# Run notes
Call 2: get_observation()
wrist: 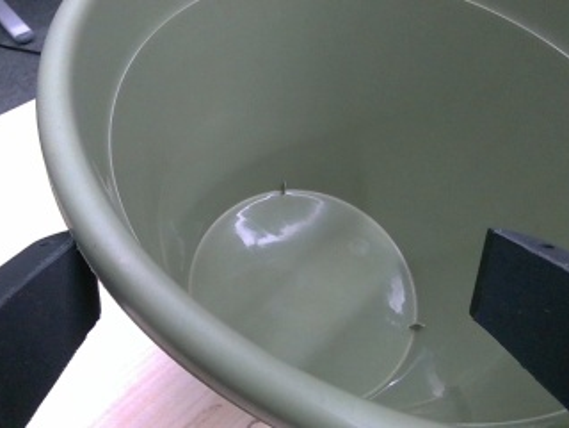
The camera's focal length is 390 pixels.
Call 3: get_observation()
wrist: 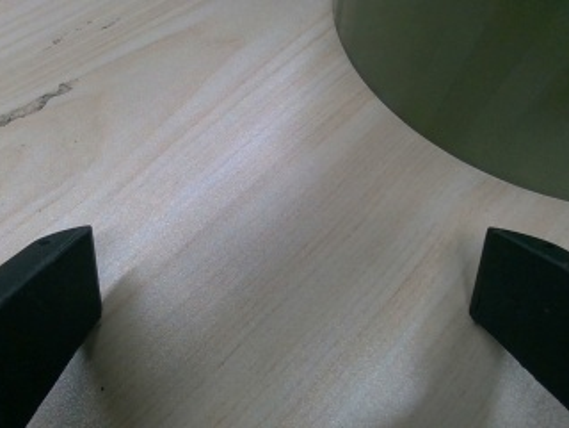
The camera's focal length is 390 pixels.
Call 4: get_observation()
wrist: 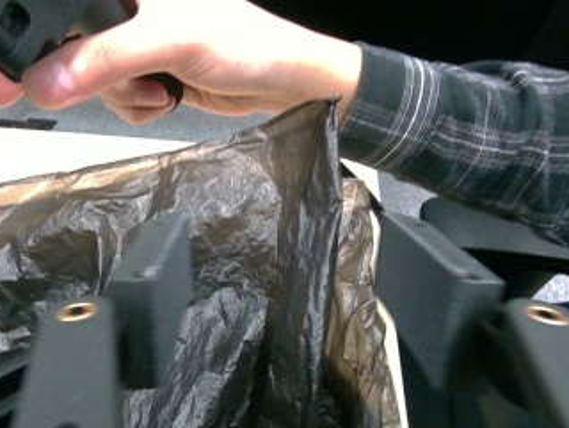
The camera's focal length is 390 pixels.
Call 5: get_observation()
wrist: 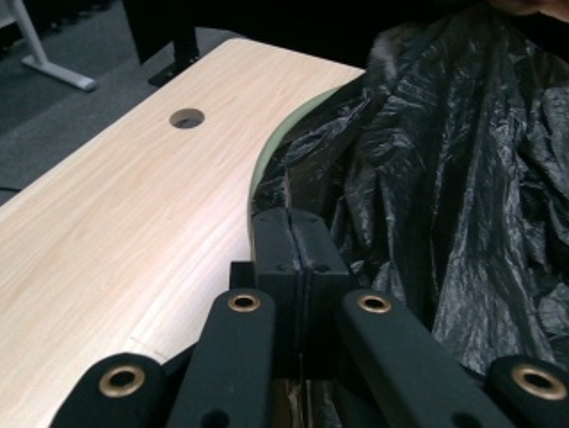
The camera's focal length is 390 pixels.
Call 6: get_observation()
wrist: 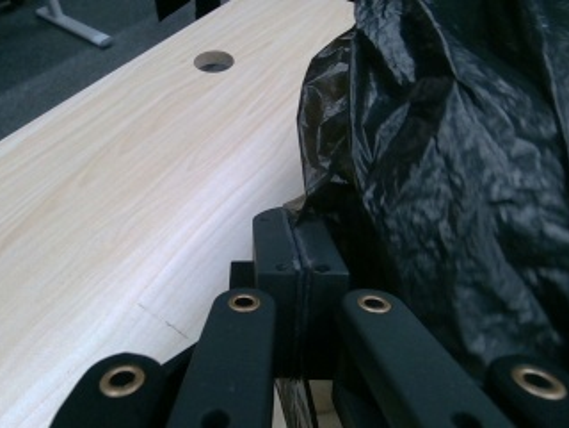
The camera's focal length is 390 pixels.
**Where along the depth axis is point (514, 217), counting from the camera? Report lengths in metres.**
0.099

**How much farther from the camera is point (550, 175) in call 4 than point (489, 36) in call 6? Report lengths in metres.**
0.130

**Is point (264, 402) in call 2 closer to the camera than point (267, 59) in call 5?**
yes

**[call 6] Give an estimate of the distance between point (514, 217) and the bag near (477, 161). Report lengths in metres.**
0.017

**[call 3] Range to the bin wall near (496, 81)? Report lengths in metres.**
0.098

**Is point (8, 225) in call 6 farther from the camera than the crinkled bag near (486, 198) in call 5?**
yes

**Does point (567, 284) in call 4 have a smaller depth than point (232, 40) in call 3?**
no

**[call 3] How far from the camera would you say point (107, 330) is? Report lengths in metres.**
0.091

